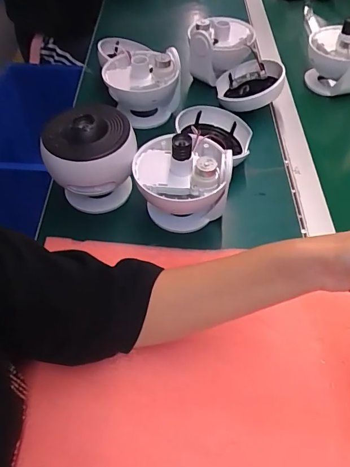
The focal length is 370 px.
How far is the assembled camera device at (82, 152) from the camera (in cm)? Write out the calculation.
Edges: (90, 104), (89, 214)
Actual size ≈ 14.1 cm
Size in the image = √((90 − 89)² + (214 − 104)²) = 110 px
Distance from the camera = focal length × actual size ÷ size in the image = 370 × 14.1 ÷ 110 = 47.4 cm
